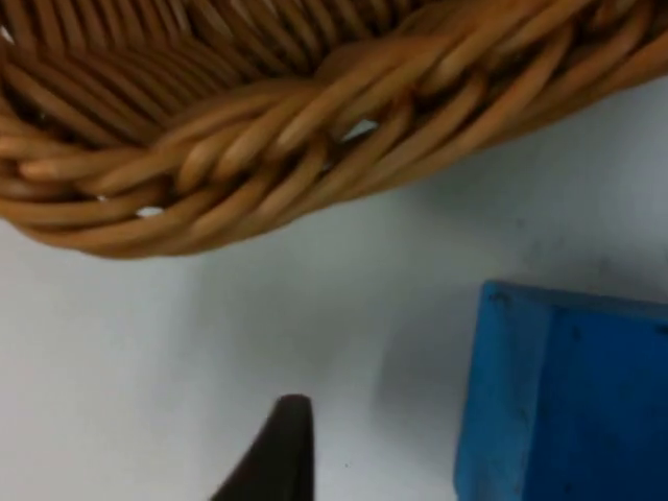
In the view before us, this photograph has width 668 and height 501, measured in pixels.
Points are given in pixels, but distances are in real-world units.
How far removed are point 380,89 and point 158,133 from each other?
0.115 feet

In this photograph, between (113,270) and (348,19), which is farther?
(113,270)

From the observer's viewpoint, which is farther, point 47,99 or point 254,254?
point 254,254

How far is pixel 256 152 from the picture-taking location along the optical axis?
0.083 meters

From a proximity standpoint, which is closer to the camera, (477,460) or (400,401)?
(477,460)

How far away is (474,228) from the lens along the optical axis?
149mm

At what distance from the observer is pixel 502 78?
0.279 ft

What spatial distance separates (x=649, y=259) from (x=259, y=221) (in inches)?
4.12

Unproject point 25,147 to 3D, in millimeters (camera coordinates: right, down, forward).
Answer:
(-41, -16, 85)

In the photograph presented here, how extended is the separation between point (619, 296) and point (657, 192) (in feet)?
0.084

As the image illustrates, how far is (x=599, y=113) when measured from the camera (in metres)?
0.148

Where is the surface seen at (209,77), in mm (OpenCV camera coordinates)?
(-23, -36, 120)

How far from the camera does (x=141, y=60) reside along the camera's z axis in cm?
11.3

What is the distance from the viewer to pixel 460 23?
8.7 cm

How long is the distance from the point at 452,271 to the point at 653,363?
57mm

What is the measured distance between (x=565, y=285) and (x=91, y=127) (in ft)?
0.354

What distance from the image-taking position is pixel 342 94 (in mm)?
83

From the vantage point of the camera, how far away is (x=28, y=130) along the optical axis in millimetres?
87

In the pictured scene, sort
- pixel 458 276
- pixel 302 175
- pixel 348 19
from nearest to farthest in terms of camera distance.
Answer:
pixel 302 175 → pixel 348 19 → pixel 458 276

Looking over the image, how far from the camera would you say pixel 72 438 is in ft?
0.502

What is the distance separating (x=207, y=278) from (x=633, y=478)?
9.7 cm

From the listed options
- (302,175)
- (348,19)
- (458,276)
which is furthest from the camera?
(458,276)

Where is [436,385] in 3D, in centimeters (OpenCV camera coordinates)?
(2.5, 2.8, 15.1)
